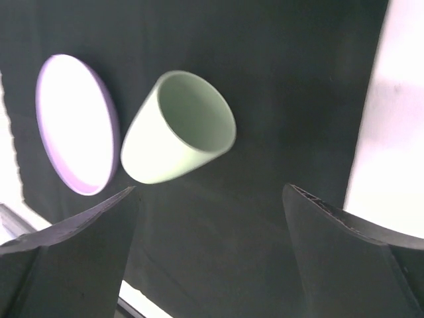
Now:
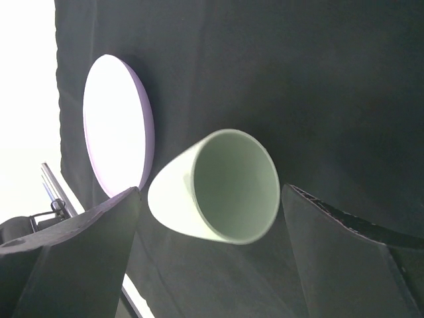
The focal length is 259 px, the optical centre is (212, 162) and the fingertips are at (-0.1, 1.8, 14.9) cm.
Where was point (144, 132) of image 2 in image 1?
[108, 116]
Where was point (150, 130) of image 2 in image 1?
[113, 113]
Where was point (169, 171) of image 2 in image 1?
[138, 119]
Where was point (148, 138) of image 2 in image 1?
[112, 120]
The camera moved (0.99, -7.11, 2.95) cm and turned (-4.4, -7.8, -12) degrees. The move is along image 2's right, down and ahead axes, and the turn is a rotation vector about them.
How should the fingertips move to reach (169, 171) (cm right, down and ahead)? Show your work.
Match in image 1: (138, 119)
Lens distortion: small
Without the rotation = (138, 119) rotated by (4.4, 7.8, 12) degrees = (186, 89)
Disparity in y = 89 − 171 = -82 px
Pixels from centre = 89 − 162 = -73 px
Depth = (focal length × move down − pixels from centre × move ahead) ÷ disparity = (259 × (-7.11) − (-73) × 2.95) ÷ (-82) = (-1841.49 − (-215.35)) ÷ (-82) = -1626.14 ÷ (-82) = 19.8 cm
Right of the camera = (x − centre x) × depth ÷ focal length = (169 − 212) × 19.8 ÷ 259 = -3.3 cm
Down from the camera = (y − centre y) × depth ÷ focal length = (171 − 162) × 19.8 ÷ 259 = 0.7 cm
From the fingertips = (right, down, depth) − fingertips = (-3.3, 0.7, 19.8) − (-0.1, 1.8, 14.9) = (-3.2, -1.1, 4.9) cm
Between the fingers? no
